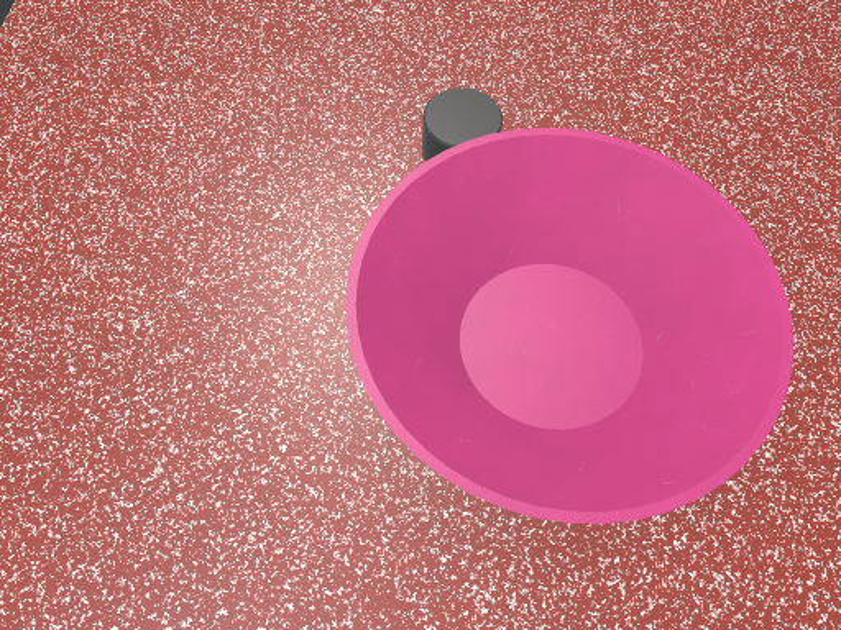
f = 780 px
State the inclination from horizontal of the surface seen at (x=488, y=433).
42 deg
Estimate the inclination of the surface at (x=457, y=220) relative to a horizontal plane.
42 deg
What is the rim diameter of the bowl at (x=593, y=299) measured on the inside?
14 cm
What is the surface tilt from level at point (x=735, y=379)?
42 deg
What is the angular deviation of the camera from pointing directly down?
28 deg
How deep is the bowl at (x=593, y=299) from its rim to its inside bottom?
3 cm
